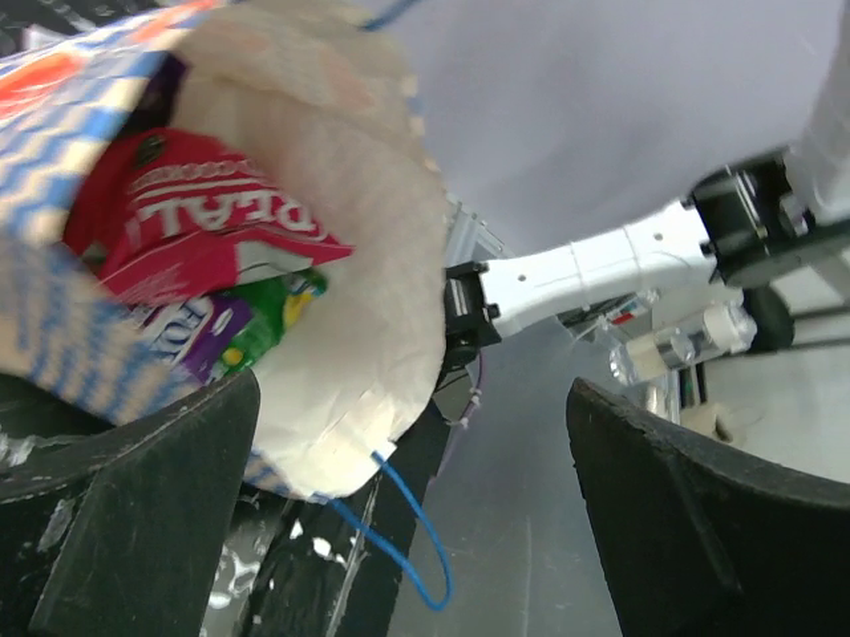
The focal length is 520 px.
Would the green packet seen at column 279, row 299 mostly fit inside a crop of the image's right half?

no

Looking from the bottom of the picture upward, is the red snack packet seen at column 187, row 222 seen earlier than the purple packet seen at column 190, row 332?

no

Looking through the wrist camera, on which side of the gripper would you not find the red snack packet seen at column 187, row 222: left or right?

right

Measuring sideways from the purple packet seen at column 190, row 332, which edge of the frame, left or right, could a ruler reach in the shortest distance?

left

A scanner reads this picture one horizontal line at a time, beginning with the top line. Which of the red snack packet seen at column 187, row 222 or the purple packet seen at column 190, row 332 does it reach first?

the red snack packet

